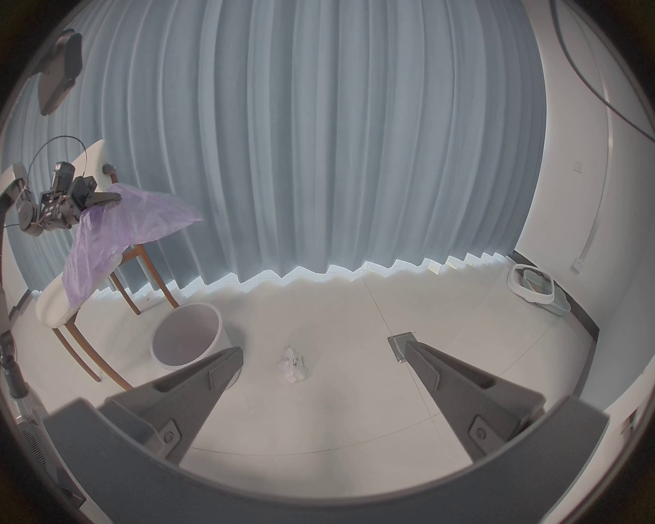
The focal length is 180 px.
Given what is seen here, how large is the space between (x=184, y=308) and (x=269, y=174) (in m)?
0.57

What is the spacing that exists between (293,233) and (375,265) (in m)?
0.51

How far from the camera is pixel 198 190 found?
638 mm

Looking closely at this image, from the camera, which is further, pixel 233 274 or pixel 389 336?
pixel 233 274

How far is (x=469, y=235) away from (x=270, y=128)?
1240mm

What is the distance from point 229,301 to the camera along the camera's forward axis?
2.632ft

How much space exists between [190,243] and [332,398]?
0.85 metres

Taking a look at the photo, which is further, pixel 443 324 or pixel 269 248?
pixel 269 248

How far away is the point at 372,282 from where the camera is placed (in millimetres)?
924

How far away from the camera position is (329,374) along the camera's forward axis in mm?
531

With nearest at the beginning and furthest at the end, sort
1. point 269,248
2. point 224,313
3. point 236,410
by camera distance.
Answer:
1. point 236,410
2. point 224,313
3. point 269,248

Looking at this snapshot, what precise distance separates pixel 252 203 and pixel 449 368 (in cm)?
85.6

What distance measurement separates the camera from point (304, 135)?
605mm

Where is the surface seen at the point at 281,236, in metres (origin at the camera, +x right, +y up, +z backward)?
(-0.207, 0.122, -0.791)

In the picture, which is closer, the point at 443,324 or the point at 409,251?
the point at 443,324

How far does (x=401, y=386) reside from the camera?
0.48 meters

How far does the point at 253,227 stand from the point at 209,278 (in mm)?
370

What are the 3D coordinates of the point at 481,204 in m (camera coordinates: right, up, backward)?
(0.941, 0.355, -0.822)

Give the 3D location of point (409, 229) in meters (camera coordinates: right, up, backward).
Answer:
(0.445, 0.182, -0.888)

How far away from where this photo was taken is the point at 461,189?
0.76 m

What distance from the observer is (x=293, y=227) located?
836 millimetres

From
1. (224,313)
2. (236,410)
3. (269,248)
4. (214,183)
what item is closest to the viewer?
(236,410)

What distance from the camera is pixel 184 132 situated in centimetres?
48.3
